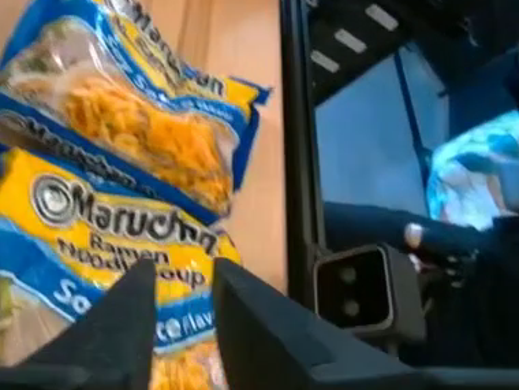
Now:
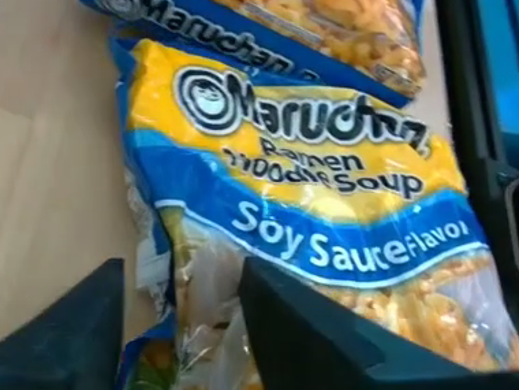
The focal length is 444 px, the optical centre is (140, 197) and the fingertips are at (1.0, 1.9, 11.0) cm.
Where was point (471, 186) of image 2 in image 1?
[295, 263]
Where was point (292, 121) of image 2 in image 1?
[121, 221]
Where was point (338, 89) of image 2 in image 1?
[159, 203]
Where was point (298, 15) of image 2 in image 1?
[135, 150]
